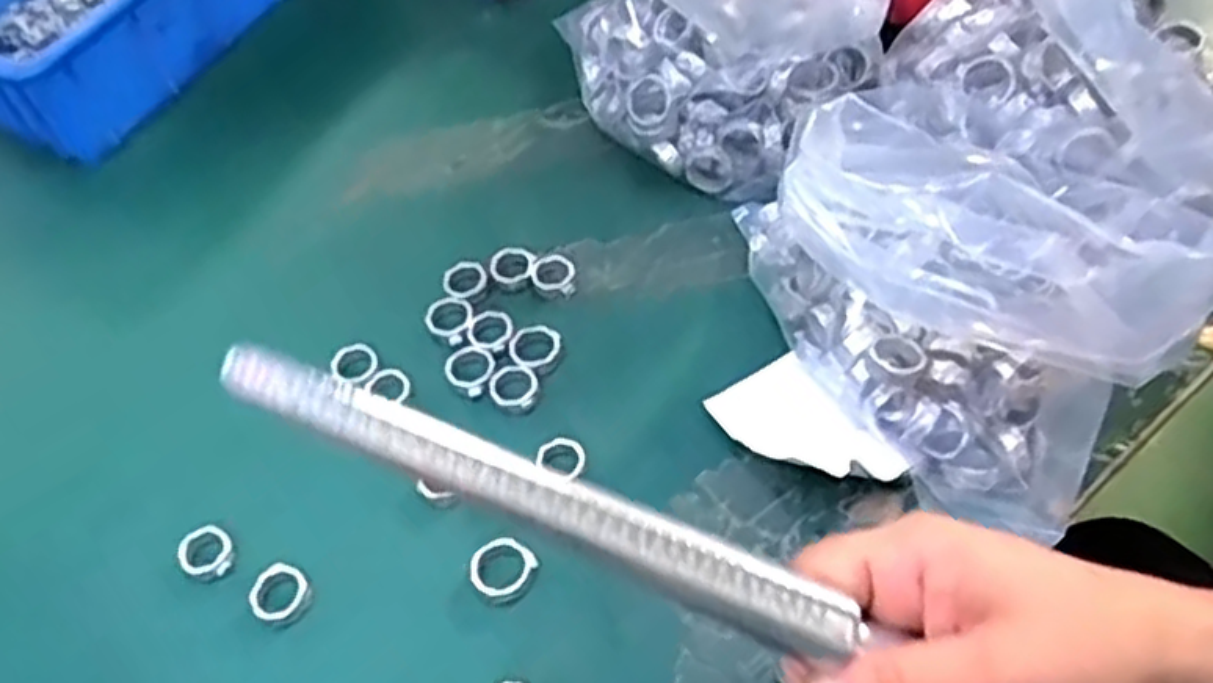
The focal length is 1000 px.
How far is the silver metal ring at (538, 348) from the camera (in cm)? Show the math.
Opposite edges: (507, 348), (562, 348)
Actual size ≈ 2.4 cm
Size in the image = 562 − 507 = 55 px
Distance = focal length × actual size ÷ size in the image = 1000 × 2.4 ÷ 55 = 43.6 cm
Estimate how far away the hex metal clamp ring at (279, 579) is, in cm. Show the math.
Opposite edges: (248, 593), (313, 593)
Actual size ≈ 2.5 cm
Size in the image = 313 − 248 = 65 px
Distance = focal length × actual size ÷ size in the image = 1000 × 2.5 ÷ 65 = 38.5 cm
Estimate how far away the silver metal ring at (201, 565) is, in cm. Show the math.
Opposite edges: (176, 553), (235, 553)
Actual size ≈ 2.3 cm
Size in the image = 235 − 176 = 59 px
Distance = focal length × actual size ÷ size in the image = 1000 × 2.3 ÷ 59 = 39.0 cm
